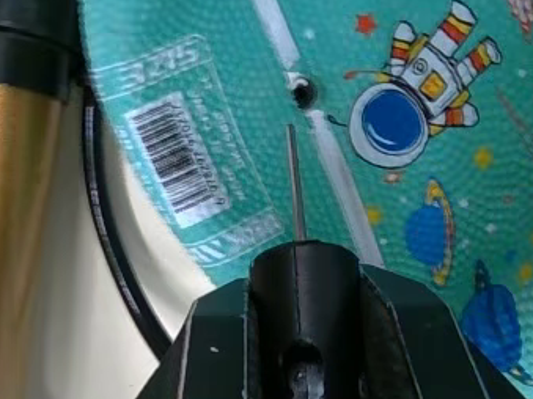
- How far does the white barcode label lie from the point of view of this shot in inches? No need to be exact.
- 5 inches.
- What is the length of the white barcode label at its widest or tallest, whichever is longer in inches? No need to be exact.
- 1 inch.
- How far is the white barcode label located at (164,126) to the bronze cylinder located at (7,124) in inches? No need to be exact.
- 2 inches.
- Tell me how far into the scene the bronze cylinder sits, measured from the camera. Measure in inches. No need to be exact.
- 6 inches.
